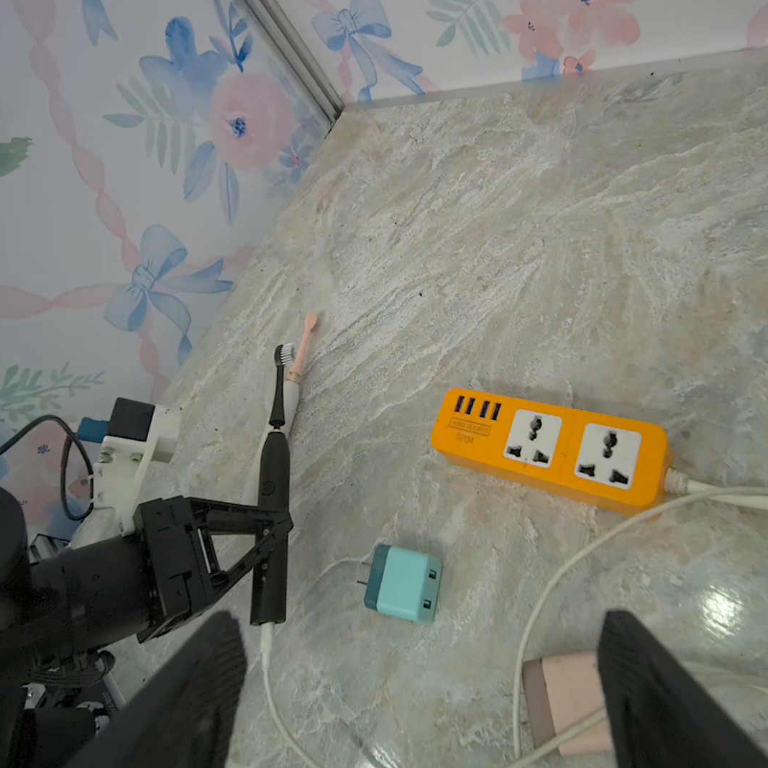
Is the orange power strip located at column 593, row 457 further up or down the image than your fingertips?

up

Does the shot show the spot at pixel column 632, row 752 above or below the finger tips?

below

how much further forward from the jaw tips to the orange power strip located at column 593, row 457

~7.2 inches

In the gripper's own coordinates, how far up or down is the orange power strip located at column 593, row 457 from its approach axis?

down: 3.8 inches

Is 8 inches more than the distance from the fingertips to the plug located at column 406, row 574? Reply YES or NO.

NO

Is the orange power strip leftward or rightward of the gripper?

right

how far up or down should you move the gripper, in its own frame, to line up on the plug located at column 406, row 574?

down: 7.1 inches

